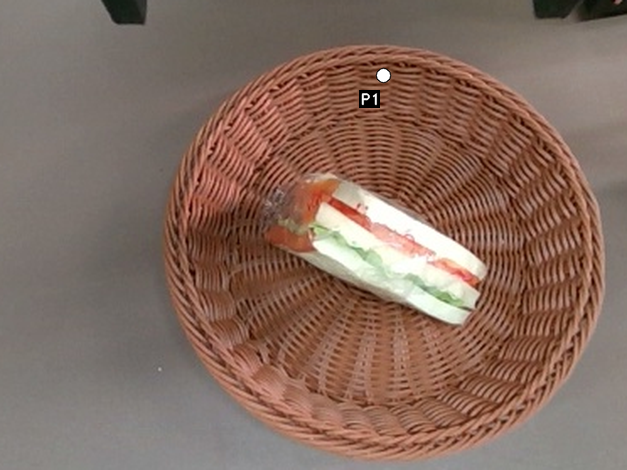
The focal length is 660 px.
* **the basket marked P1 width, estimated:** 0.295 meters
